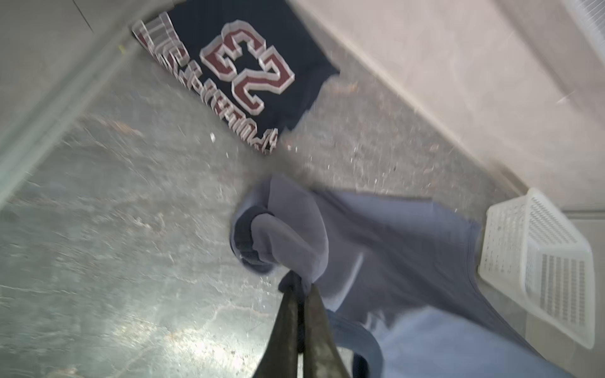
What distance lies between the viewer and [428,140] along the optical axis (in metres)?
0.55

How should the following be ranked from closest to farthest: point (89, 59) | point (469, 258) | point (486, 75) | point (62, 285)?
point (62, 285) → point (89, 59) → point (486, 75) → point (469, 258)

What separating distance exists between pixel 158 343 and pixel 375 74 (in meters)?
0.62

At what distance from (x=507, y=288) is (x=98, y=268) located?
0.77m

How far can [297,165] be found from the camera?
0.39 meters

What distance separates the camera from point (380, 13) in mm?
419

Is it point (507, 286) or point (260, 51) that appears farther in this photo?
point (507, 286)

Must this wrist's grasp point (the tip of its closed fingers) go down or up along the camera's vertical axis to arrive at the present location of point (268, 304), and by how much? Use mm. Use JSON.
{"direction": "down", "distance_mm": 131}

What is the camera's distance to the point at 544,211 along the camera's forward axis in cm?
57.4

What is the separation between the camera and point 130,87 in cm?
30.7

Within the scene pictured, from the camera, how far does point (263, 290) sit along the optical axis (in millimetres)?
336

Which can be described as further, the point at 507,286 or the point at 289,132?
the point at 507,286

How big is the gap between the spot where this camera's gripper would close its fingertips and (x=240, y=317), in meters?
0.28

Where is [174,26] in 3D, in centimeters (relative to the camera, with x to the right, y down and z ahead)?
(-19.1, -21.9, 31.7)

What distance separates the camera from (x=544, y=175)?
59.1cm

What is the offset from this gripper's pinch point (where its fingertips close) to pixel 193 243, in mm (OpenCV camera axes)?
(-157, 33, 215)

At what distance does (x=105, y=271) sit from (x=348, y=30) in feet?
1.92

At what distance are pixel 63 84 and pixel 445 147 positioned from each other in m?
0.76

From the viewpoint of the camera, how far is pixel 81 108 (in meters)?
0.28

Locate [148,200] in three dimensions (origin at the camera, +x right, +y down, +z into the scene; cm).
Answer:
(-21.5, 2.4, 29.6)

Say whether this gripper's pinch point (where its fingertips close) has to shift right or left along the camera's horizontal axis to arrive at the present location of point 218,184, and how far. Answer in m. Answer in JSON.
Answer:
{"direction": "left", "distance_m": 0.131}

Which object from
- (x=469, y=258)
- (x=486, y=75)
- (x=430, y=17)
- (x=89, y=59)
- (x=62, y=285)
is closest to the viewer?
(x=62, y=285)

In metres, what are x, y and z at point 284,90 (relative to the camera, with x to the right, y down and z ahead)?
(-0.031, -0.150, 0.369)

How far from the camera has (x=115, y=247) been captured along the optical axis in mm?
275

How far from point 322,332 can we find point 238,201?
294 mm

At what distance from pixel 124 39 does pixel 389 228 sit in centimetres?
55.5

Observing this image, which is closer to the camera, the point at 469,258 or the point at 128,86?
the point at 128,86
